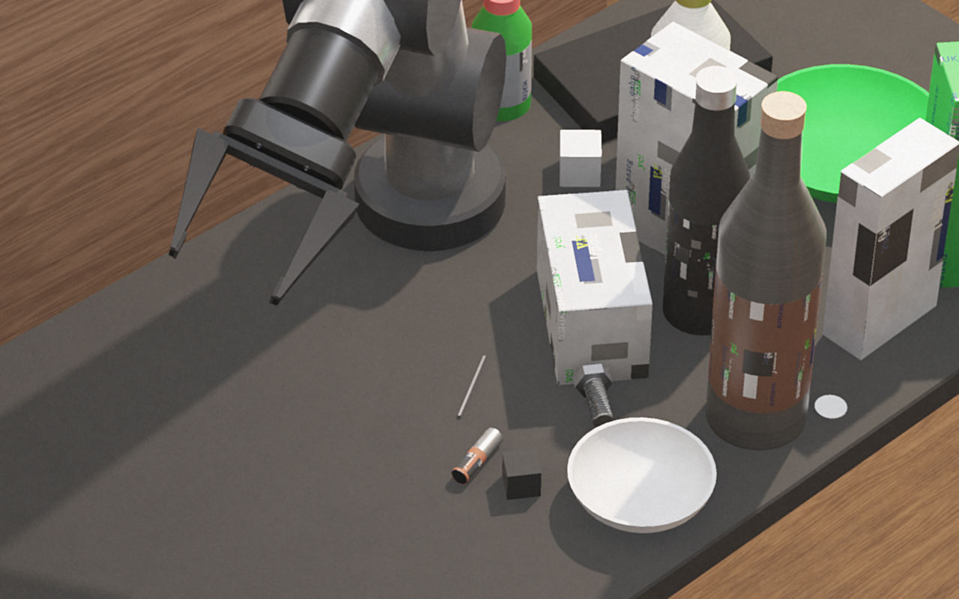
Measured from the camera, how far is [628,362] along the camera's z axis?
218.2 cm

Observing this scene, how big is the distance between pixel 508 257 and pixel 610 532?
0.30 metres

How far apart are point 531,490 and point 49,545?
0.35m

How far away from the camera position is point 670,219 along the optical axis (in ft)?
7.13

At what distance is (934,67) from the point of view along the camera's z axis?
2.20 metres

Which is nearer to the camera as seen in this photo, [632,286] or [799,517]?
[632,286]

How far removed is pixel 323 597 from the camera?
6.688ft

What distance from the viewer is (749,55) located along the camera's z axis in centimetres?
244.1

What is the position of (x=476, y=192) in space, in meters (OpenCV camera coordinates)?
(-0.003, -0.086, 2.301)

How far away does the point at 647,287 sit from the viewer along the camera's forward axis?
2.15 metres

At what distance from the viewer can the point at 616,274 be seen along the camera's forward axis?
2165mm

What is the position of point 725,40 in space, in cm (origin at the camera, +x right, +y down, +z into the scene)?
(19.6, -20.7, 229.5)

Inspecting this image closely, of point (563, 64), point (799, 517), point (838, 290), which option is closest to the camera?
point (838, 290)

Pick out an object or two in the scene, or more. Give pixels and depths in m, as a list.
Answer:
- bottle (767,293): 2.031 m
- block (580,158): 2.337 m

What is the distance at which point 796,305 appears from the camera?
204.4 centimetres

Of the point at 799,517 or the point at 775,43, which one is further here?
the point at 799,517

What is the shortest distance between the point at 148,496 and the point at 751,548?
1143 mm

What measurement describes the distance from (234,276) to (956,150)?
1.884 feet
